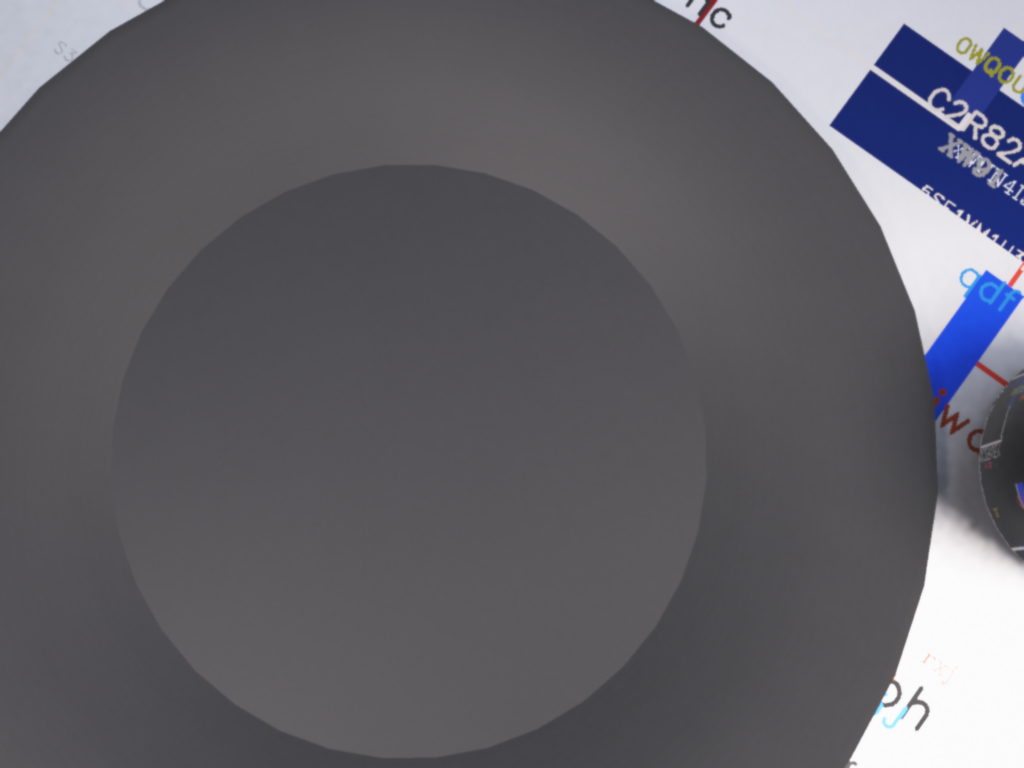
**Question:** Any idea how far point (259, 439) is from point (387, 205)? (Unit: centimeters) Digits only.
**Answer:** 7.0

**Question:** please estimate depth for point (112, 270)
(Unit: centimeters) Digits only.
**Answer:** 45.1

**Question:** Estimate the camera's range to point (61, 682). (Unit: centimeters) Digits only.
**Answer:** 43.4

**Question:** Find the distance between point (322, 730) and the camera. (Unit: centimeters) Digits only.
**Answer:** 44.0

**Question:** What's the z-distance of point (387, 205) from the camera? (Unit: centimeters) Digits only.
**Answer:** 45.7

